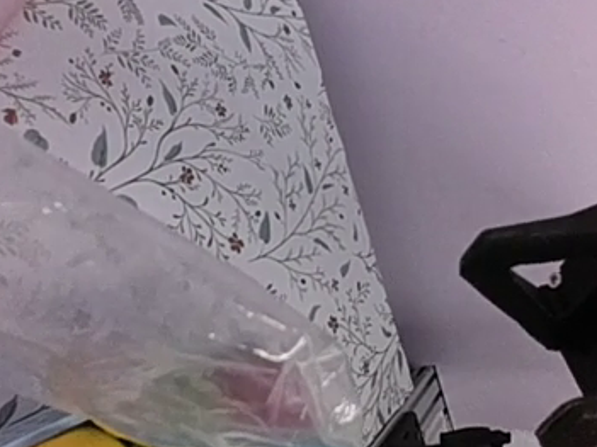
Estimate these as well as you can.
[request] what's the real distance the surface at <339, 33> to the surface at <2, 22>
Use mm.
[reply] I get 515 millimeters.
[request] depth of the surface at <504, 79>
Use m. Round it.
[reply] Roughly 0.67 meters.
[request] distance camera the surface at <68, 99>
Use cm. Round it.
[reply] Roughly 38 centimeters from the viewpoint.
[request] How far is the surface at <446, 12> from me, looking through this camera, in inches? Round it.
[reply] Somewhere near 27 inches.
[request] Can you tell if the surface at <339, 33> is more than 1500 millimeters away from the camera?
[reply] no
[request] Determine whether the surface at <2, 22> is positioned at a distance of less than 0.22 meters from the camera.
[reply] no
